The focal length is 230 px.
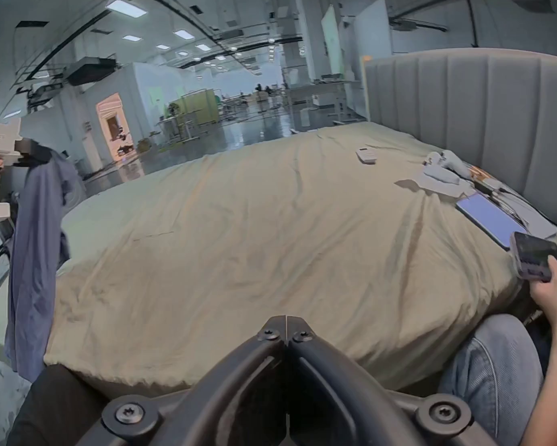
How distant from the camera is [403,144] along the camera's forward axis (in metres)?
0.724

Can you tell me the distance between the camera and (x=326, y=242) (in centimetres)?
39.6

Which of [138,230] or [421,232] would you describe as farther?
[138,230]

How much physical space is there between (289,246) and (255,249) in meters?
0.065

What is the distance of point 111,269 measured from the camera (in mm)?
452

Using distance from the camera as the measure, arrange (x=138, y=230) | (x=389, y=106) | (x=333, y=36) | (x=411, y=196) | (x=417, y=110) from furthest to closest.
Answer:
(x=333, y=36) → (x=389, y=106) → (x=417, y=110) → (x=138, y=230) → (x=411, y=196)

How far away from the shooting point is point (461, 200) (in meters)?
0.391

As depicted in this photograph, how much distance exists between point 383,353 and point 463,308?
0.126m

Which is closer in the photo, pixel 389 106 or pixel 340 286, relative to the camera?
pixel 340 286

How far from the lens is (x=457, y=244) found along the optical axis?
306 mm

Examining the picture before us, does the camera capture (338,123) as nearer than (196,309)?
No

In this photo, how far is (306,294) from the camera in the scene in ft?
1.013

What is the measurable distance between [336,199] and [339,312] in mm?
297

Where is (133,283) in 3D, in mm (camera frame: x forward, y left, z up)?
(398, 298, -122)

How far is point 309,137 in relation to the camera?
105.5 cm

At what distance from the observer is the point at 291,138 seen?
1.100 meters

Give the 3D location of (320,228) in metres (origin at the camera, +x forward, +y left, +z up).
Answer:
(0.432, -0.081, -0.011)

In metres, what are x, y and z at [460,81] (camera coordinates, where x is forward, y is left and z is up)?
(0.435, -0.523, 0.410)

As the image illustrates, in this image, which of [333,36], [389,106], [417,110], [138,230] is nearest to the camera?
[138,230]

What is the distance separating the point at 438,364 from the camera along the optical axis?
231 mm

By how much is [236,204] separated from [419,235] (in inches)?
17.26

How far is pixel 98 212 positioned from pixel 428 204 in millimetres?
1242

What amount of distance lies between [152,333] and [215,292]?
4.82 inches
